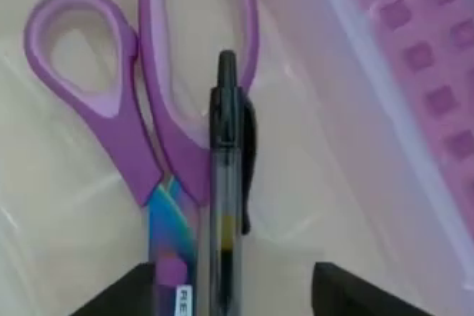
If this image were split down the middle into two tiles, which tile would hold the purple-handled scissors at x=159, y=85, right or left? left
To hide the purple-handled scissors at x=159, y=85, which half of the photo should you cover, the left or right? left
